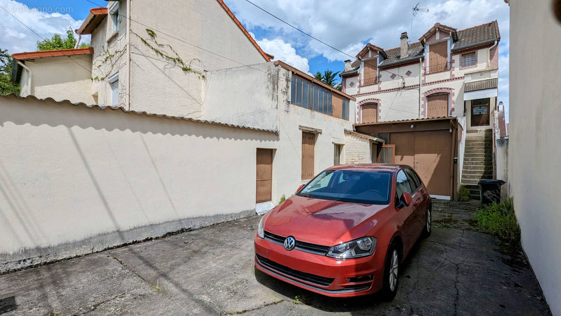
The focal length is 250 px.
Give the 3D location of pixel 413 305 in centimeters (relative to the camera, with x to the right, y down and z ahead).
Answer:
(151, 168, 288)

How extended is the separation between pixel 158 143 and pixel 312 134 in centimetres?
597

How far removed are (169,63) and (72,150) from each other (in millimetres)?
5596

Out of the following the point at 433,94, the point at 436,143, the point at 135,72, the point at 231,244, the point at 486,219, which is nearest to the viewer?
the point at 231,244

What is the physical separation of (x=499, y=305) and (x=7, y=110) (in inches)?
270

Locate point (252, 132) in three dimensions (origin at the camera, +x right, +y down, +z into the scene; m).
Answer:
(-0.80, -0.72, 7.28)

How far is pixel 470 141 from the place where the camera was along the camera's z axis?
1433 cm

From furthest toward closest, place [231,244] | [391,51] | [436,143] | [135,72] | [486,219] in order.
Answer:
[391,51]
[436,143]
[135,72]
[486,219]
[231,244]

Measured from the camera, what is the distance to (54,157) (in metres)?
4.02

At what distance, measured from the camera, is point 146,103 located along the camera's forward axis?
8.19 metres

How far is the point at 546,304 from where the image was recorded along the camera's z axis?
2.83 metres

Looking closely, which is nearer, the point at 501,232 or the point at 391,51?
the point at 501,232

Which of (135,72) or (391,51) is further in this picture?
(391,51)

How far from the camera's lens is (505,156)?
8878mm

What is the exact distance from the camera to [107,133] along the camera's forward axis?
4.56 m

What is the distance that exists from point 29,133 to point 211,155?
10.5 feet

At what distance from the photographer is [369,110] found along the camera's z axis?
2040 centimetres

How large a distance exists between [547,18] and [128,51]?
917cm

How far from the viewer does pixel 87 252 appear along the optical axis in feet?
14.3

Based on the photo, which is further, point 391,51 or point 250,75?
point 391,51

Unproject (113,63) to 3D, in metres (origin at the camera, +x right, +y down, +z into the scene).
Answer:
(-5.58, -3.15, 8.55)

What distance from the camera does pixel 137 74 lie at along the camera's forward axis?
7.96 metres

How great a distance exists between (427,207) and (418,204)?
0.90 m
